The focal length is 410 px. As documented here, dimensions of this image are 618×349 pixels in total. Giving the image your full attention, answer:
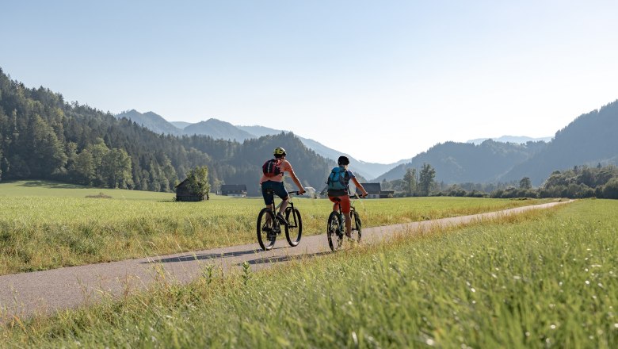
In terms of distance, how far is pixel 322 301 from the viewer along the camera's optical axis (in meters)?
2.46

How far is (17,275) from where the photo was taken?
9.09 metres

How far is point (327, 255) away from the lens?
8930 mm

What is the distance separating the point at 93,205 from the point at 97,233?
24.1 metres

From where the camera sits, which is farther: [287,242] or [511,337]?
[287,242]

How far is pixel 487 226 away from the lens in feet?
44.3

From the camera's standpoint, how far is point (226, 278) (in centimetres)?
621

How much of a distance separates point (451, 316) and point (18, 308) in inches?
279

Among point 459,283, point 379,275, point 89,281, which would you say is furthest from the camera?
point 89,281

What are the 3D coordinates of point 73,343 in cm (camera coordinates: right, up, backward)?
(-182, -130, -314)

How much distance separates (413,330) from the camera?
174cm

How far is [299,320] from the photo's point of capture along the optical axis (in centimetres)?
212

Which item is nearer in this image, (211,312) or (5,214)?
(211,312)

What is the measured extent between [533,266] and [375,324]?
1.52 metres

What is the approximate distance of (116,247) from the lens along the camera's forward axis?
12.1 metres

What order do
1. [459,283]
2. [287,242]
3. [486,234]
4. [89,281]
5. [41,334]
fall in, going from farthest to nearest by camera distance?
1. [287,242]
2. [89,281]
3. [486,234]
4. [41,334]
5. [459,283]

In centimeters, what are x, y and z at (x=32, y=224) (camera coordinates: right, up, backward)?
(-887, -159, -1306)

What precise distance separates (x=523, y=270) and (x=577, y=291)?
549 mm

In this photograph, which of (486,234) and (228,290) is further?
(486,234)

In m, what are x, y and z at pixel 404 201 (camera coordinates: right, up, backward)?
(17.26, -4.94, -73.75)

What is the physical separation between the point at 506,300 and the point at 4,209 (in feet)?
113

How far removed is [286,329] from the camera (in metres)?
2.16

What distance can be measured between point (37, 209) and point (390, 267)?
1202 inches
